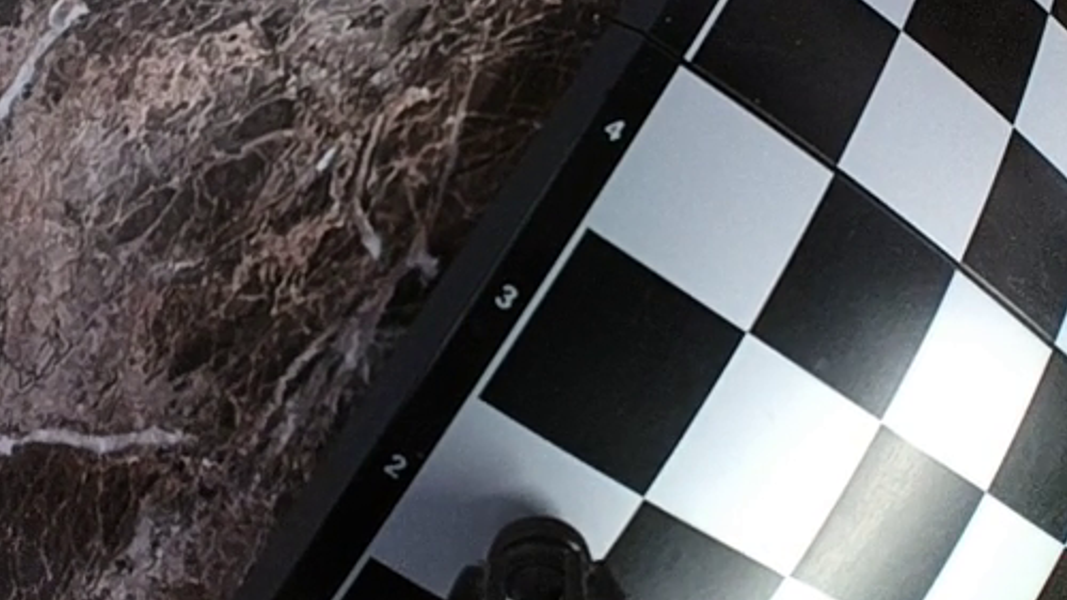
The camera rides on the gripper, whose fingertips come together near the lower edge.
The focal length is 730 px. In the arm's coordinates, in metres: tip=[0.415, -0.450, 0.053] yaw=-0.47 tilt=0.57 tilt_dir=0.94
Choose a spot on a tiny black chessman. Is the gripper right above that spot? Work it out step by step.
Tiny black chessman: at (534, 558)
Spot straight below the gripper: (517, 527)
Error right in the picture ≈ -0.001 m
Error up in the picture ≈ 0.007 m (measured parallel to the ground, though from here the point appears below the landing spot)
Picture right, in the arm's axes = (cos(yaw), sin(yaw)) = (cos(-0.47), sin(-0.47)) = (0.892, -0.453)
Picture up, in the arm's axes = (-sin(yaw), cos(yaw)) = (0.453, 0.892)
Move = error right × picture right + error up × picture up = -0.001 × (0.892, -0.453) + 0.007 × (0.453, 0.892) = (0.002, 0.007) m
Target = tip + move = (0.415, -0.450) + (0.002, 0.007) = (0.417, -0.443) m
Length of the move = √(0.002² + 0.007²) = 0.007 m
Lined up (within 0.02 m)? 0.007 < 0.02, so yes
